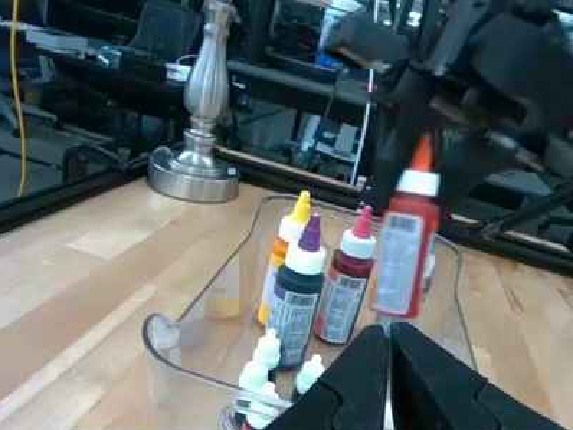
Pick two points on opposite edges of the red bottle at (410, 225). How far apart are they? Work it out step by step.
Actual size ≈ 3.3 cm
Opposite edges: (385, 220), (434, 230)
Size in the image = √((434 - 385)² + (230 - 220)²) = 50 px
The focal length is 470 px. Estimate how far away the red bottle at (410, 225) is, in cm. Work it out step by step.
Distance from the camera = focal length · actual size / size in the image = 470 · 3.3 / 50 = 31.0 cm
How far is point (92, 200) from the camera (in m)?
0.547
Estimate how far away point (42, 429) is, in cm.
26.1
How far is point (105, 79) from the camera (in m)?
1.886
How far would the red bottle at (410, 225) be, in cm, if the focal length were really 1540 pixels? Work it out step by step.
Distance from the camera = focal length · actual size / size in the image = 1540 · 3.3 / 50 = 101.6 cm
